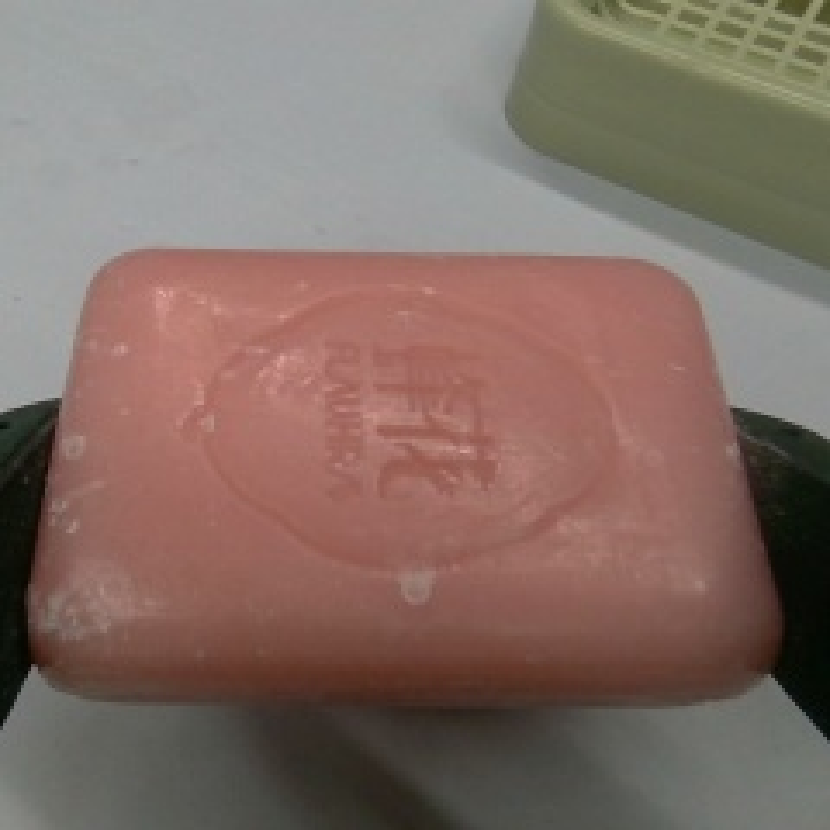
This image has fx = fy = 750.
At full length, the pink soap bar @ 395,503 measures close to 7 centimetres.
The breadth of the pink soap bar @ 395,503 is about 5 centimetres.
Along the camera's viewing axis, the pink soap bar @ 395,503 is 7 centimetres out.
